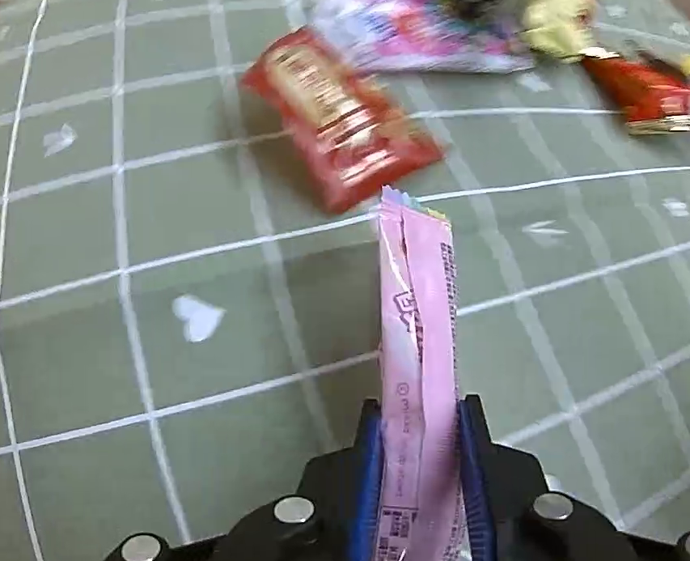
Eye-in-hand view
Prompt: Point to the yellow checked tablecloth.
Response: There isn't a yellow checked tablecloth in this view.

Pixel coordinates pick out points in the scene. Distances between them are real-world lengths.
Prompt: Quick check: how far is the spot at pixel (287, 207) from the spot at pixel (687, 258)? Reply in plain English.
Response: ~195mm

Prompt: Point to a long pink wrapper, then give the depth in millimetres.
Response: (418, 315), 120mm

